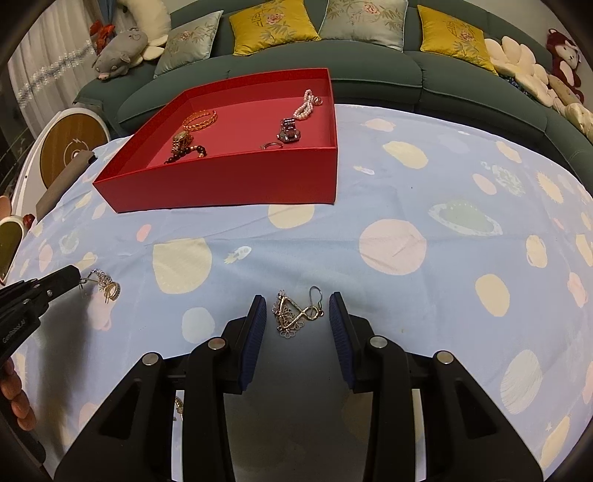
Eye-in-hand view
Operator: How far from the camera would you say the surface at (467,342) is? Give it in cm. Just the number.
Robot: 9.8
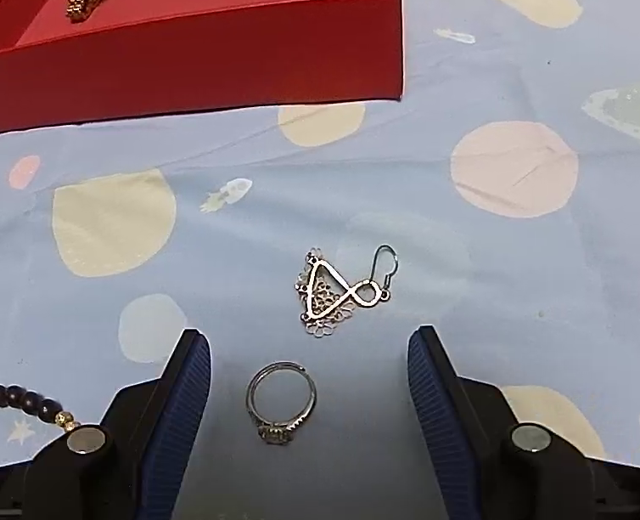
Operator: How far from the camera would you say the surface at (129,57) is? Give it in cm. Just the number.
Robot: 18.6
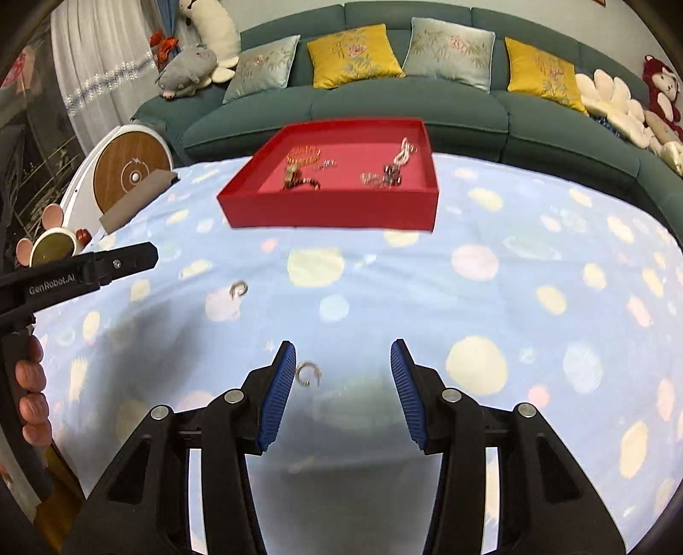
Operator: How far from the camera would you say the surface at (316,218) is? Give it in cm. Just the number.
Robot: 27.0
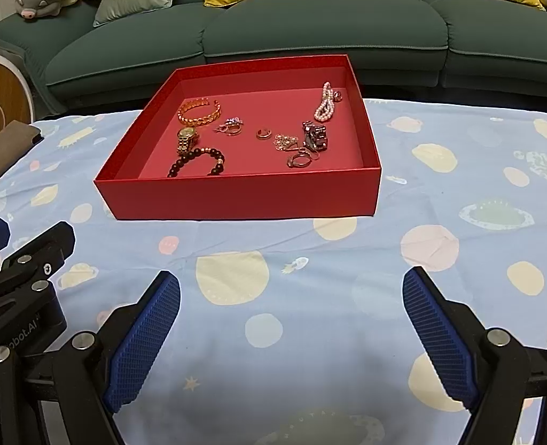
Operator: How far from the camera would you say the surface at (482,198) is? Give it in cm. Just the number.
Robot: 25.5
